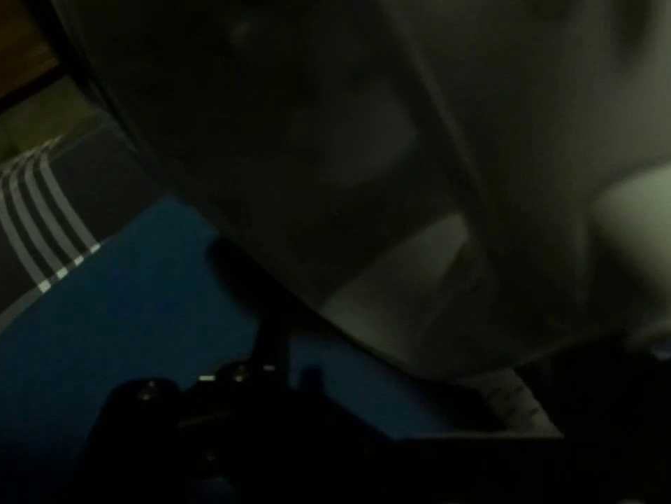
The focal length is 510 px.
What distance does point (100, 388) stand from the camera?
0.21 meters

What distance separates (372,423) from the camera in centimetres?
17.4

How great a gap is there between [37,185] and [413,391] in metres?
0.24

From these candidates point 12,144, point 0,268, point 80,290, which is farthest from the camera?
point 12,144

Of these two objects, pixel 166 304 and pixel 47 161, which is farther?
pixel 47 161

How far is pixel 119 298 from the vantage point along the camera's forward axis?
0.740 feet

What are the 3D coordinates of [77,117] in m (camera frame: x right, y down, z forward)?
(-0.681, -0.353, 1.355)

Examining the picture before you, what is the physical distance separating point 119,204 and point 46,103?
1377mm

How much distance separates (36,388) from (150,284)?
0.202 feet

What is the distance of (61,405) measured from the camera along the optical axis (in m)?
0.21

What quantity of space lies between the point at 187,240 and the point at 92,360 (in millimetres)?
64

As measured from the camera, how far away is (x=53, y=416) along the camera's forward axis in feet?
0.67

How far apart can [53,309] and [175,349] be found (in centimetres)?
6.7

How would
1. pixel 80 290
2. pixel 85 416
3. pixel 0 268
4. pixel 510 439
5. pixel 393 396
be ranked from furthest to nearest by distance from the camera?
1. pixel 0 268
2. pixel 80 290
3. pixel 85 416
4. pixel 393 396
5. pixel 510 439

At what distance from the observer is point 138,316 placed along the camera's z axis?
0.718 feet

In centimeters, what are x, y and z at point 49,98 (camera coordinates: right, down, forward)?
(-78.6, -42.1, 140.9)

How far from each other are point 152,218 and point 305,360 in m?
0.11

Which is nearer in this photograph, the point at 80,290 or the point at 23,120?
the point at 80,290

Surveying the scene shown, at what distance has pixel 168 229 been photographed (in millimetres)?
238

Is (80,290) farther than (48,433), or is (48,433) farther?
(80,290)

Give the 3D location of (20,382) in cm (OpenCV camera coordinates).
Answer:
(-13.3, 5.5, 21.5)

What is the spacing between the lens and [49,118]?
4.491ft

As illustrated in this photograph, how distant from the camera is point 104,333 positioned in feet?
0.72
